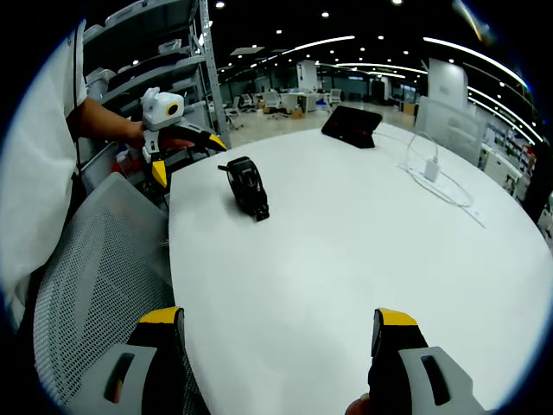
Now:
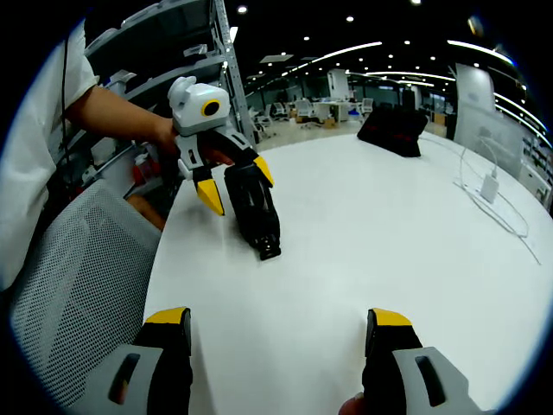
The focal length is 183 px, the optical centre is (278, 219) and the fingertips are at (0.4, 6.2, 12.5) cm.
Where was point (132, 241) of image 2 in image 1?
[147, 226]
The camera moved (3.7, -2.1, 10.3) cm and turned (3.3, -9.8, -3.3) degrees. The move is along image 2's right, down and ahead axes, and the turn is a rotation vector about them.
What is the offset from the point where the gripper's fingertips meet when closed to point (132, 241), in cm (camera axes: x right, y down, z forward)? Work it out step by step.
In image 1: (147, 226)
Lens distortion: too large to triangulate
Estimated depth ~ 22.8 cm
Right of the camera ~ -23.9 cm
Down from the camera ~ 3.5 cm
Offset = (right, down, depth) - fingertips = (-23.9, 3.5, 22.8) - (0.4, 6.2, 12.5) = (-24.3, -2.7, 10.3) cm
Is that point where the fingertips would close? no
